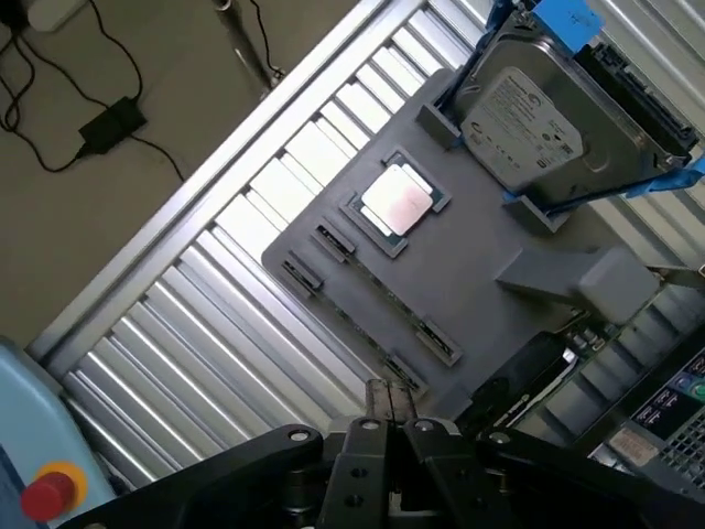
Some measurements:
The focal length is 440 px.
Prompt: Would light from a torch held at the fixture have to travel left or right across the picture to reach the black adapter?
Response: left

Prompt: If a sensor reports each object's distance from the lens in meters, which reading would be higher, the black adapter or the fixture?
Response: the black adapter

Prompt: Which is horizontally closer to the image's left edge, the fixture or the black adapter?
Response: the black adapter

Prompt: If the black adapter were put where the fixture is and the fixture where the black adapter is, would the fixture be moving toward the camera?
Response: no

